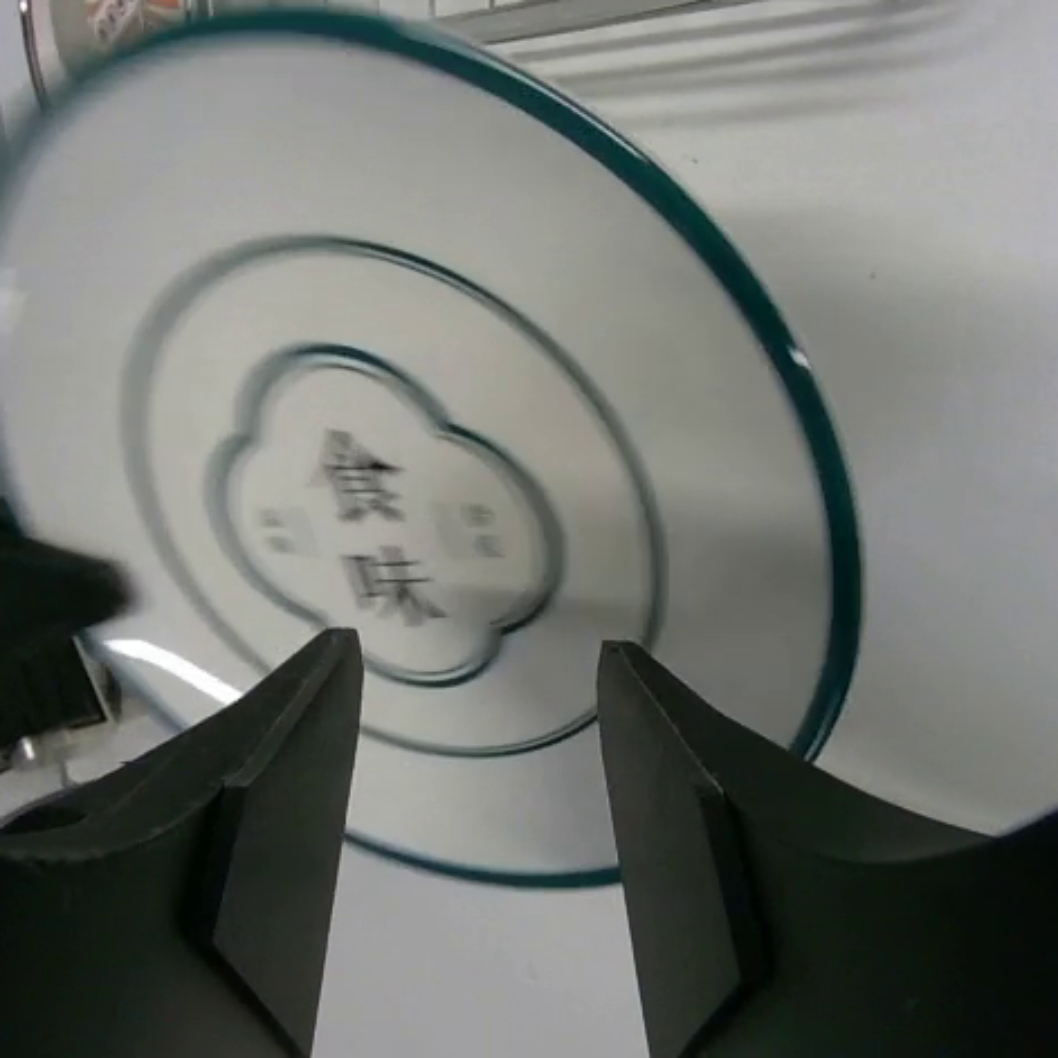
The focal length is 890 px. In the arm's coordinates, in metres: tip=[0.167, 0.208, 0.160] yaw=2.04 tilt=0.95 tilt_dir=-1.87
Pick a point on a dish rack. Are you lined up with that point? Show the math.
Dish rack: pixel (495, 12)
Spot straight below the gripper: (872, 500)
Gap right in the image ≈ -0.150 m
Gap up in the image ≈ 0.162 m
Image right, in the arm's axes = (cos(yaw), sin(yaw)) = (cos(2.04), sin(2.04)) = (-0.452, 0.892)
Image up, in the arm's axes = (-sin(yaw), cos(yaw)) = (-0.892, -0.452)
Move = gap right * image right + gap up * image up = -0.150 * (-0.452, 0.892) + 0.162 * (-0.892, -0.452) = (-0.077, -0.207) m
Goal = tip + move = (0.167, 0.208) + (-0.077, -0.207) = (0.090, 0.001) m
Distance to move = sqrt((-0.077)^2 + (-0.207)^2) = 0.221 m
Lined up (within 0.02 m)? 0.221 >= 0.02, so no
